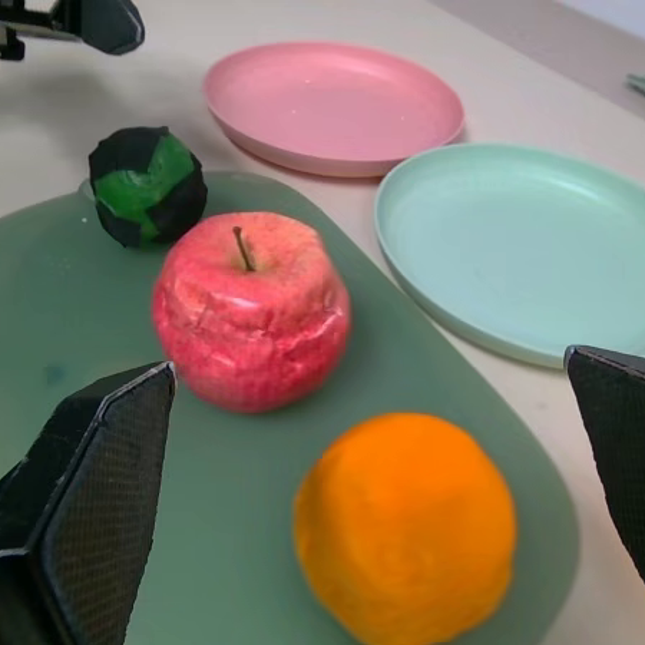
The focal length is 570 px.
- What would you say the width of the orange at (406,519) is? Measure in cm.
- about 6.6 cm
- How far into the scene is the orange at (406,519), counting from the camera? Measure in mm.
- about 158 mm
